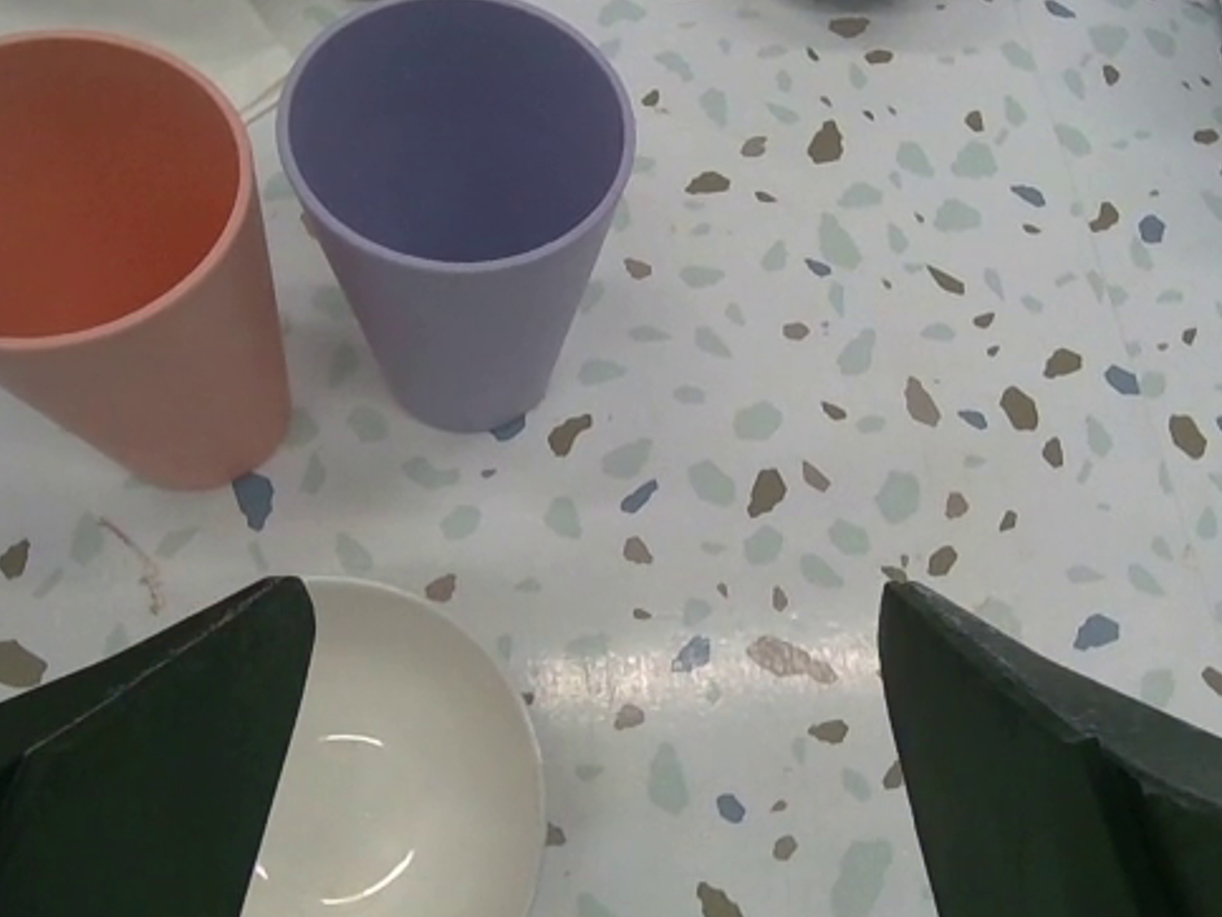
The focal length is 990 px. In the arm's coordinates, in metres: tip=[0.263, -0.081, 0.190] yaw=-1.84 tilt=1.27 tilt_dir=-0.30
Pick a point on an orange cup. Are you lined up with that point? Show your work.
Orange cup: at (51, 205)
Spot straight below the gripper: (549, 753)
Offset right in the picture ≈ -0.145 m
Offset up in the picture ≈ 0.131 m
Picture right, in the arm's axes = (cos(yaw), sin(yaw)) = (cos(-1.84), sin(-1.84)) = (-0.266, -0.964)
Picture up, in the arm's axes = (-sin(yaw), cos(yaw)) = (0.964, -0.266)
Move = offset right * picture right + offset up * picture up = -0.145 * (-0.266, -0.964) + 0.131 * (0.964, -0.266) = (0.165, 0.105) m
Target = tip + move = (0.263, -0.081) + (0.165, 0.105) = (0.428, 0.024) m
Distance to move = sqrt(0.165^2 + 0.105^2) = 0.196 m
Lined up (within 0.02 m)? 0.196 >= 0.02, so no
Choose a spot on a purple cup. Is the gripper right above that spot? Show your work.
Purple cup: at (455, 125)
Spot straight below the gripper: (549, 753)
Offset right in the picture ≈ -0.038 m
Offset up in the picture ≈ 0.166 m
Picture right, in the arm's axes = (cos(yaw), sin(yaw)) = (cos(-1.84), sin(-1.84)) = (-0.266, -0.964)
Picture up, in the arm's axes = (-sin(yaw), cos(yaw)) = (0.964, -0.266)
Move = offset right * picture right + offset up * picture up = -0.038 * (-0.266, -0.964) + 0.166 * (0.964, -0.266) = (0.170, -0.008) m
Target = tip + move = (0.263, -0.081) + (0.170, -0.008) = (0.433, -0.089) m
Distance to move = sqrt(0.170^2 + (-0.008)^2) = 0.170 m
Lined up (within 0.02 m)? 0.170 >= 0.02, so no
